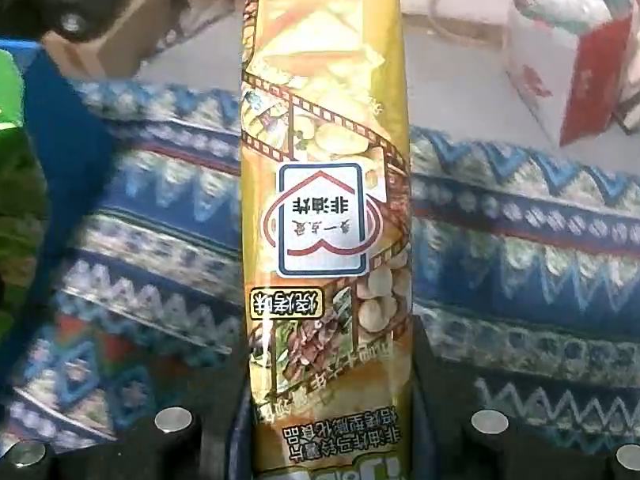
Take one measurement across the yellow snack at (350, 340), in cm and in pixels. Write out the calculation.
Real size ≈ 3.1 cm
Edge pixels: (251, 342), (411, 339)
Size in the image = √((411 − 251)² + (342 − 339)²) = 160 px
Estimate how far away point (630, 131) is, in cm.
72.7
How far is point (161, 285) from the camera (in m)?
0.278
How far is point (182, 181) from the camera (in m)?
0.306
